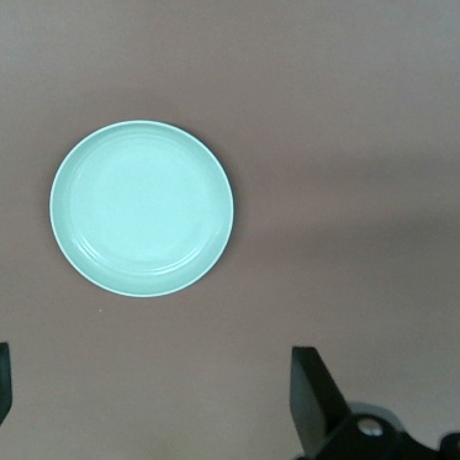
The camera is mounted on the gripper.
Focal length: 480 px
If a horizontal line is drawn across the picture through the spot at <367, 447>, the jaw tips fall above it.
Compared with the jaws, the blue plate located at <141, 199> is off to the left.
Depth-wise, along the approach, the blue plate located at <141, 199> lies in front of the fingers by 14.7in.
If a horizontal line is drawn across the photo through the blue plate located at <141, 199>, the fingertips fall below it.
